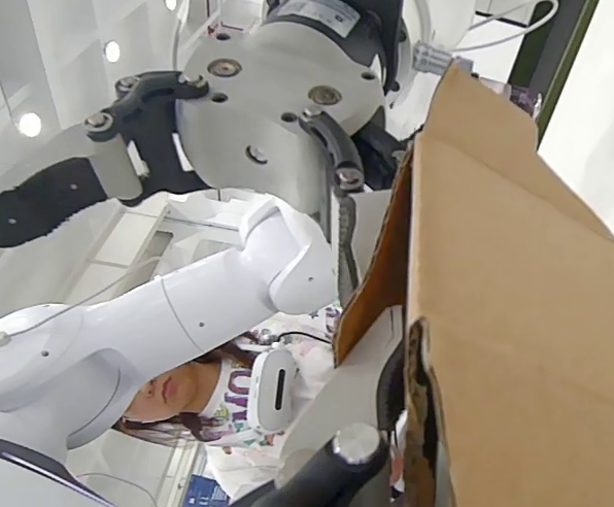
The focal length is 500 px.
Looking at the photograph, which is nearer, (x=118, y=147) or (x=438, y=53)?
(x=118, y=147)

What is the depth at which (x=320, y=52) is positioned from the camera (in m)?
0.19

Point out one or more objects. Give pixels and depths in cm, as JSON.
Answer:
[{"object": "carton", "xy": [570, 421], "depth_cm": 6.5}]

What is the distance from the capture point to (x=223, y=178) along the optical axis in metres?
0.20

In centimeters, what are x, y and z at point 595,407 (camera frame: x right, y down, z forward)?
(4.5, 2.4, 6.9)

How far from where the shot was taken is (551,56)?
1.02m

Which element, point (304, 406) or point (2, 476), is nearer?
point (2, 476)

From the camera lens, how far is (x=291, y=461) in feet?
0.28

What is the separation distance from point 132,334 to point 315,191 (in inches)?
14.95

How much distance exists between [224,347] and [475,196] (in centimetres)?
91.9

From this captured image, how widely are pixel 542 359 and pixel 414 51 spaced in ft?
0.61

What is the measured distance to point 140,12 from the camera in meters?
5.78

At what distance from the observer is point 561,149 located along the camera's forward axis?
1.581ft

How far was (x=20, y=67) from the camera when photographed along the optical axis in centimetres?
489.2

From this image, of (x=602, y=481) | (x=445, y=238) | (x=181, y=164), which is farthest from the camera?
(x=181, y=164)

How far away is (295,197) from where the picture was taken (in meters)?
0.19

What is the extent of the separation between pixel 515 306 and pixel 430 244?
0.064 ft

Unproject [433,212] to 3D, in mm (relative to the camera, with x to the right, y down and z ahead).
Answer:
(25, -9, 100)
